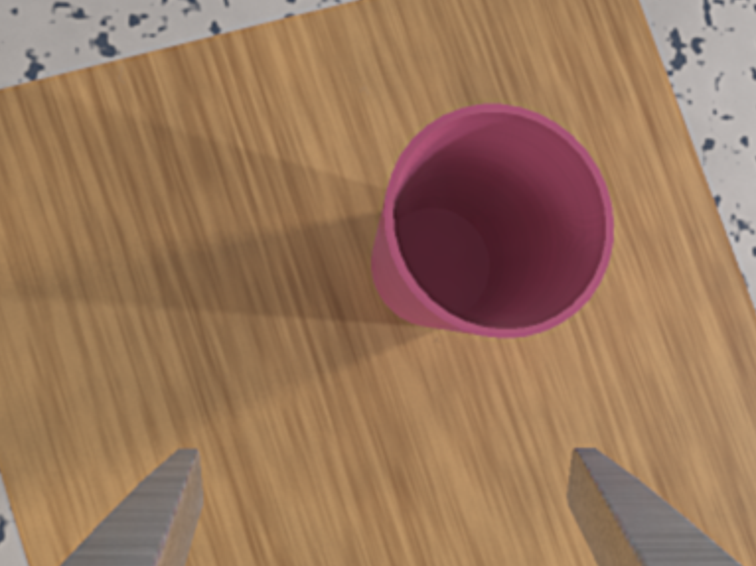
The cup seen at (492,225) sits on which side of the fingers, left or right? right
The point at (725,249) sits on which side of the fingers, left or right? right
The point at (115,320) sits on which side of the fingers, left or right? left
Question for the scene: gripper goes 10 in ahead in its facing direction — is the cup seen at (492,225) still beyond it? No.
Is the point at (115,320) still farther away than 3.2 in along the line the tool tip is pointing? Yes.
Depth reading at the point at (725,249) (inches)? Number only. 14.3
